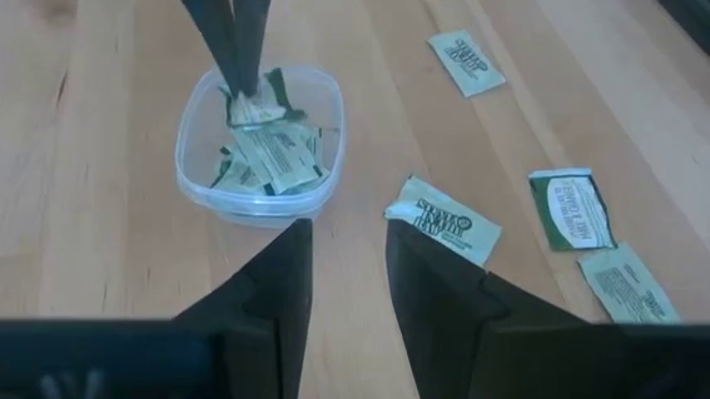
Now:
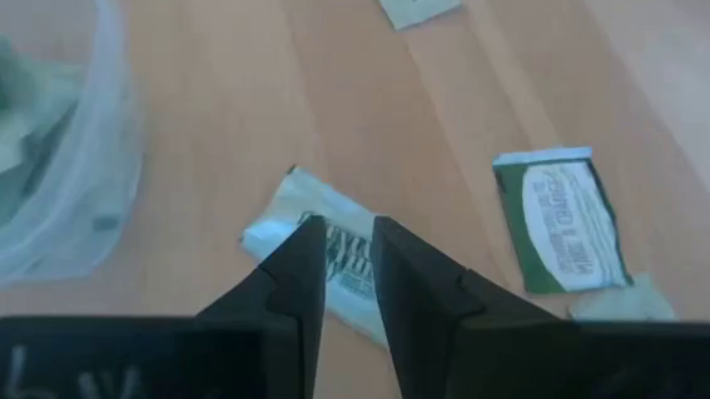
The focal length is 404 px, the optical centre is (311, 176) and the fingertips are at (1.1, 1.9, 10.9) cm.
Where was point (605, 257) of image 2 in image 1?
[599, 231]
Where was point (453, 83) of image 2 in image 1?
[503, 129]
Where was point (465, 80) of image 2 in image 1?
[510, 127]
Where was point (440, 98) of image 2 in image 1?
[494, 137]
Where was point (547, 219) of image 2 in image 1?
[563, 208]
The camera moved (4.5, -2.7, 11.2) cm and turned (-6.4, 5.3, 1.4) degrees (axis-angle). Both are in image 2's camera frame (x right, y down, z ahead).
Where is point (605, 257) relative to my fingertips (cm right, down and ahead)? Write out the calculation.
Same point in image 1: (599, 231)
Lens distortion: small
With the camera's turn undone = (599, 231) rotated by (6.4, -5.3, -1.4) degrees = (545, 178)
Parallax in y = 178 - 257 = -79 px
Pixels from centre = 178 - 176 = 2 px
Depth = (focal length * move down - pixels from centre * move ahead) / parallax = (404 * (-2.7) - 2 * 11.2) / (-79) = (-1090.8 - 22.4) / (-79) = -1113.2 / (-79) = 14.1 cm
Right of the camera ~ 10.4 cm
Down from the camera ~ 2.9 cm
From the fingertips = (right, down, depth) - fingertips = (10.4, 2.9, 14.1) - (1.1, 1.9, 10.9) = (9.3, 1.0, 3.2) cm
If I closed now, would that point be between the fingertips? no
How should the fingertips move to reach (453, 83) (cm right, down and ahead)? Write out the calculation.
Same point in image 1: (503, 129)
Lens distortion: small
With the camera's turn undone = (503, 129) rotated by (6.4, -5.3, -1.4) degrees = (461, 81)
Parallax in x = 461 - 453 = 8 px, too small to triangulate
Depth ~ 16.6 cm
Right of the camera = (x - centre x) * depth / focal length = (453 - 311) * 16.6 / 404 = 5.8 cm
Down from the camera = (y - centre y) * depth / focal length = (83 - 176) * 16.6 / 404 = -3.8 cm
From the fingertips = (right, down, depth) - fingertips = (5.8, -3.8, 16.6) - (1.1, 1.9, 10.9) = (4.7, -5.7, 5.7) cm
If I closed now, would that point be between the fingertips? no
